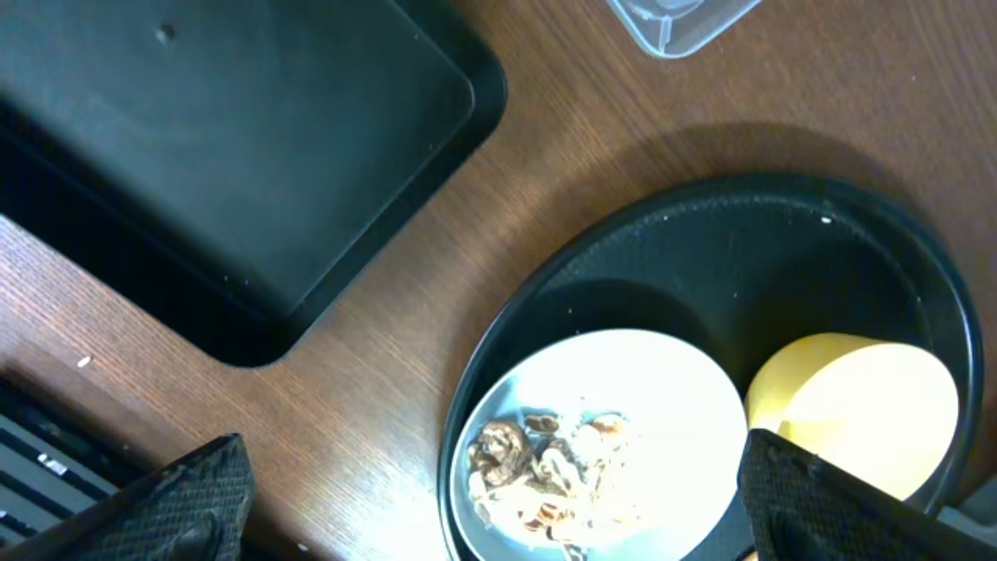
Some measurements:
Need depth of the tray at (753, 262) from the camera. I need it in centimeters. 30.4 centimeters
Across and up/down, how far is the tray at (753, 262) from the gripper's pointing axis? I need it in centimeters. right: 15.3 centimeters / down: 5.1 centimeters
